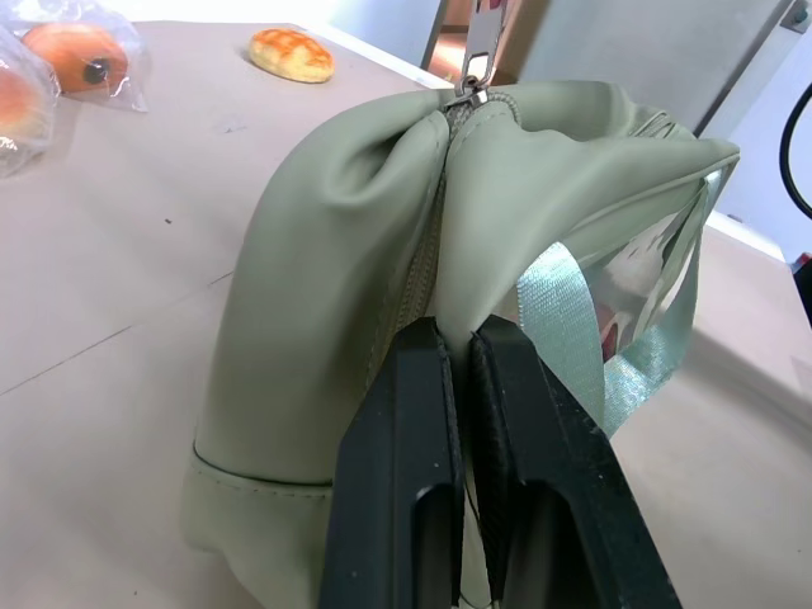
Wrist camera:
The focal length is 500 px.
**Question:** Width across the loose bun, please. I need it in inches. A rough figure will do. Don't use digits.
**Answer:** four inches

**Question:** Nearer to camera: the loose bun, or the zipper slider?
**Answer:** the zipper slider

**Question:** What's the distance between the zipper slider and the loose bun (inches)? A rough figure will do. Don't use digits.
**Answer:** twenty inches

